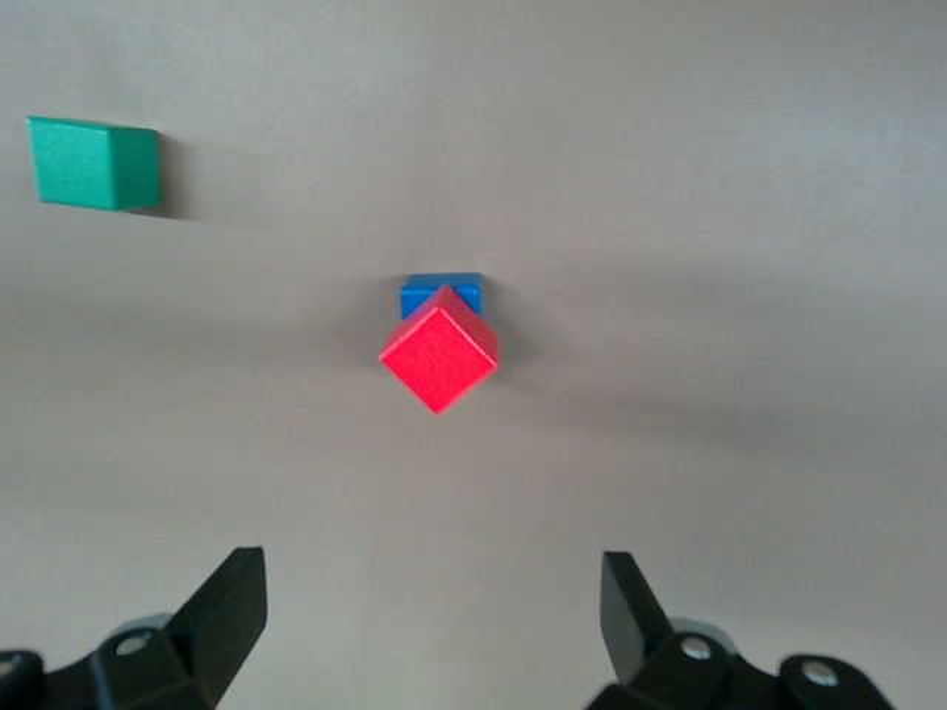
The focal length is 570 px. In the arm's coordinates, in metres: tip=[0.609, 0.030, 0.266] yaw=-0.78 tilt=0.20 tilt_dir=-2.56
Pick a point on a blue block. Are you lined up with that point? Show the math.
Blue block: at (419, 287)
Where the gripper would land: (467, 369)
Gap right in the image ≈ -0.032 m
Gap up in the image ≈ 0.037 m
Image right, in the arm's axes = (cos(yaw), sin(yaw)) = (cos(-0.78), sin(-0.78)) = (0.711, -0.703)
Image up, in the arm's axes = (-sin(yaw), cos(yaw)) = (0.703, 0.711)
Move = gap right × image right + gap up × image up = -0.032 × (0.711, -0.703) + 0.037 × (0.703, 0.711) = (0.003, 0.049) m
Goal = tip + move = (0.609, 0.030) + (0.003, 0.049) = (0.612, 0.079) m
Length of the move = √(0.003² + 0.049²) = 0.049 m
Lined up (within 0.02 m)? 0.049 ≥ 0.02, so no
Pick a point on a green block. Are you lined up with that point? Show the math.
Green block: at (99, 166)
Where the gripper would land: (467, 369)
Gap right in the image ≈ -0.220 m
Gap up in the image ≈ 0.113 m
Image right, in the arm's axes = (cos(yaw), sin(yaw)) = (cos(-0.78), sin(-0.78)) = (0.711, -0.703)
Image up, in the arm's axes = (-sin(yaw), cos(yaw)) = (0.703, 0.711)
Move = gap right × image right + gap up × image up = -0.220 × (0.711, -0.703) + 0.113 × (0.703, 0.711) = (-0.077, 0.235) m
Goal = tip + move = (0.609, 0.030) + (-0.077, 0.235) = (0.532, 0.265) m
Length of the move = √((-0.077)² + 0.235²) = 0.247 m
Lined up (within 0.02 m)? 0.247 ≥ 0.02, so no
